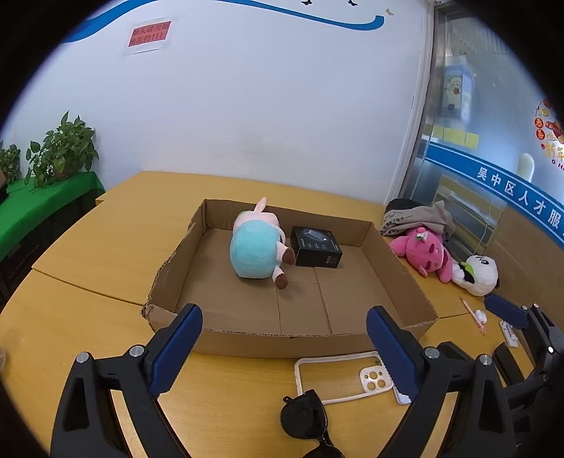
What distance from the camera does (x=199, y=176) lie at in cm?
91.4

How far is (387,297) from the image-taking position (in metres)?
0.435

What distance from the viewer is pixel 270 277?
41.9 cm

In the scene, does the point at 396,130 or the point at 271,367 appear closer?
the point at 271,367

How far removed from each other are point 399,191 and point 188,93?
1.188m

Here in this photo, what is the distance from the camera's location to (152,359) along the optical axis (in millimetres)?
61

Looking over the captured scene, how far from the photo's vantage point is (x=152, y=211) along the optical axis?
56.4cm

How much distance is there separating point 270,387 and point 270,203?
2.084 feet

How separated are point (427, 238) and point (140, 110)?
1.286 metres

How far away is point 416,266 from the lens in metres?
0.561

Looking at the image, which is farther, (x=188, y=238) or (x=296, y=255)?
(x=296, y=255)

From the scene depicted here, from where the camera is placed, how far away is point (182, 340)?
0.083m

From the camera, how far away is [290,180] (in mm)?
1012

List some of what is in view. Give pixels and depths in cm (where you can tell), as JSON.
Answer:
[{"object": "white phone case", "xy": [338, 375], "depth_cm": 26.8}, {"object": "black carton", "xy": [317, 247], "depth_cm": 46.5}, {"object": "panda plush", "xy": [478, 275]}, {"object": "pink plush", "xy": [423, 252], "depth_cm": 52.8}, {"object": "blue-and-pink plush pig", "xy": [256, 247], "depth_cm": 35.5}, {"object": "shallow cardboard box", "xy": [384, 243], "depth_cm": 49.1}]

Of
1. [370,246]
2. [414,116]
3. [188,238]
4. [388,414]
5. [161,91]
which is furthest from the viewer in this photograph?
[414,116]

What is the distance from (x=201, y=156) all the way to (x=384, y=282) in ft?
2.980

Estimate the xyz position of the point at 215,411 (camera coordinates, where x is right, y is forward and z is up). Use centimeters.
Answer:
(-8.2, 19.6, -20.3)

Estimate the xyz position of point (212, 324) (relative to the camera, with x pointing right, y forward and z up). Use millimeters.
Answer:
(-109, 301, -121)
